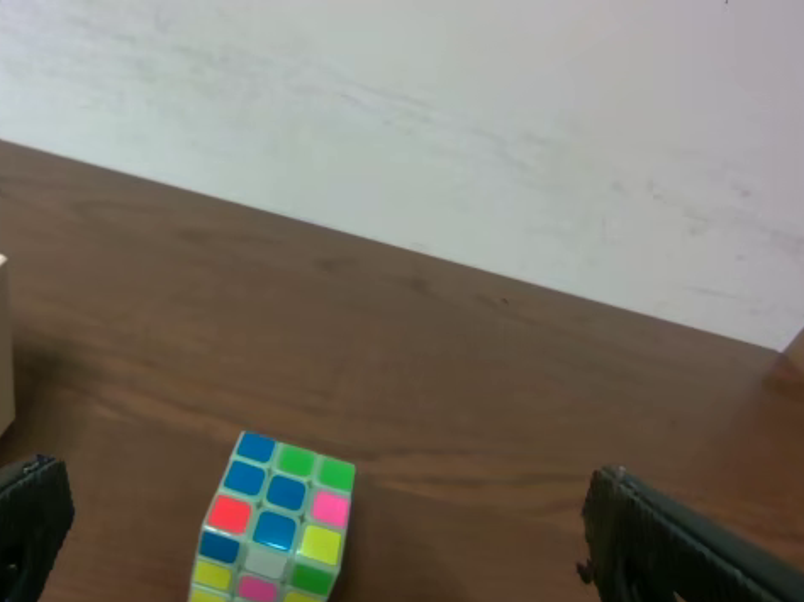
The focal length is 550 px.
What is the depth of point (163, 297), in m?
0.42
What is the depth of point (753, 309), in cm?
62.0
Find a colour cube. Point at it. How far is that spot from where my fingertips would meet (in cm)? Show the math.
Where the fingertips would meet: pixel (321, 505), depth ≈ 9.5 cm
Colour cube: pixel (272, 536), depth ≈ 21.3 cm
Ahead = object depth − fingertip depth = 21.3 − 9.5 = 11.8 cm
Right of the fingertips ≈ -1.9 cm
Down from the fingertips ≈ 5.6 cm
Distance = √(ahead² + right² + down²) = √(11.8² + (-1.9)² + 5.6²) = 13.2 cm
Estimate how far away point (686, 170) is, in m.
0.55
